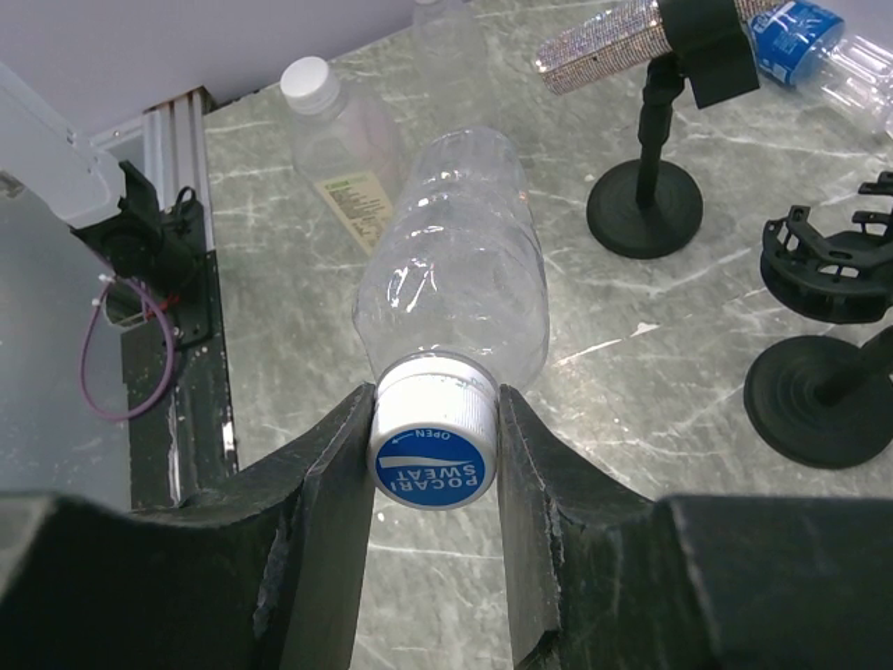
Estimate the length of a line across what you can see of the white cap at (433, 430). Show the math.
Actual size ~ 3.5 cm
Opposite edges: (429, 508), (437, 356)
Size in pixels = sqrt((437 - 429)**2 + (508 - 356)**2) = 152 px
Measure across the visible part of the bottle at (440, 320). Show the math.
Actual size ~ 5.9 cm
Opposite edges: (356, 329), (547, 309)
Size in pixels = sqrt((547 - 356)**2 + (329 - 309)**2) = 192 px
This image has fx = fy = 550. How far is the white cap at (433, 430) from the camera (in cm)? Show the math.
Distance = focal length * actual size / size in pixels = 550 * 3.5 / 152 = 12.7 cm
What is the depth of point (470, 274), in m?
0.16
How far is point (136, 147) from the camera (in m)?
0.76
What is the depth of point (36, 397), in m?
0.63
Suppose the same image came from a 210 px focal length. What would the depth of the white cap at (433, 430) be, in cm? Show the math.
Distance = focal length * actual size / size in pixels = 210 * 3.5 / 152 = 4.8 cm
